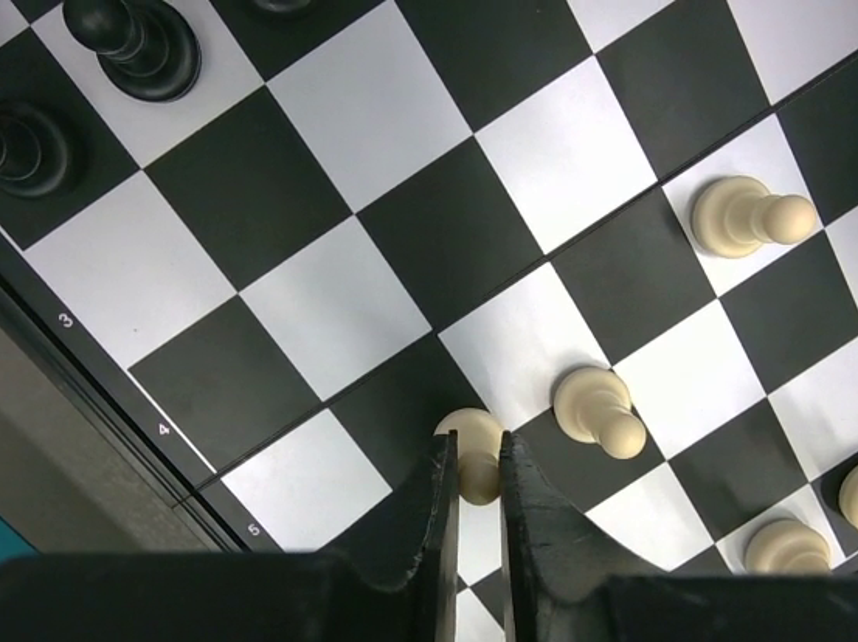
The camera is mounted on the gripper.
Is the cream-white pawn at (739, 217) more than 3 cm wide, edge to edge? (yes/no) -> No.
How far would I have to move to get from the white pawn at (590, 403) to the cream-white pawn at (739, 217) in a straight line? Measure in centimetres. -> Roughly 5.9 cm in a straight line.
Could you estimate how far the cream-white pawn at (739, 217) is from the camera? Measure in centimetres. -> The cream-white pawn at (739, 217) sits about 14.9 cm away.
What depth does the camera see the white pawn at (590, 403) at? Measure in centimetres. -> 15.7 cm from the camera.
